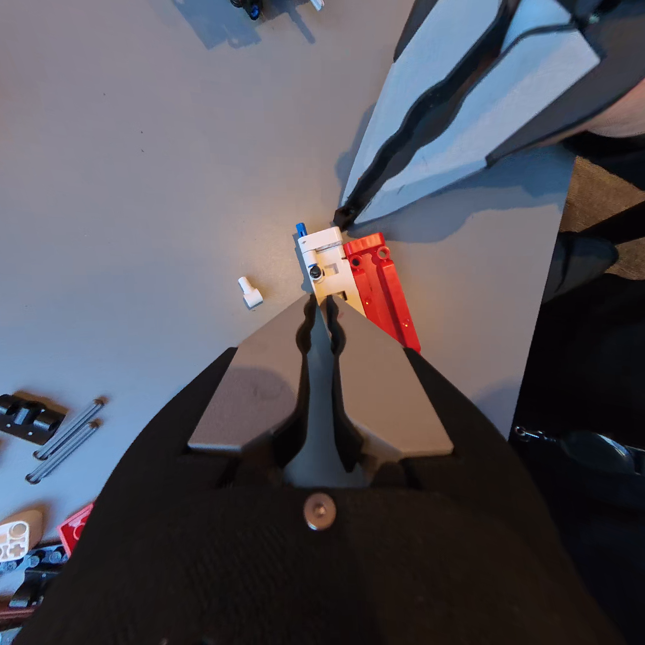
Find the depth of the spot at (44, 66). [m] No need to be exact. 0.13 meters.
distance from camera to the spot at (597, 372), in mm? 196 millimeters.
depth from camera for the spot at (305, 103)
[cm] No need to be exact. 16 centimeters.
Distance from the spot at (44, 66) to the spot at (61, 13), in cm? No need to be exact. 3 centimeters.
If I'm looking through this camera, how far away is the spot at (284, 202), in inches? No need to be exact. 6 inches.
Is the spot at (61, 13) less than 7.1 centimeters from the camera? Nope.
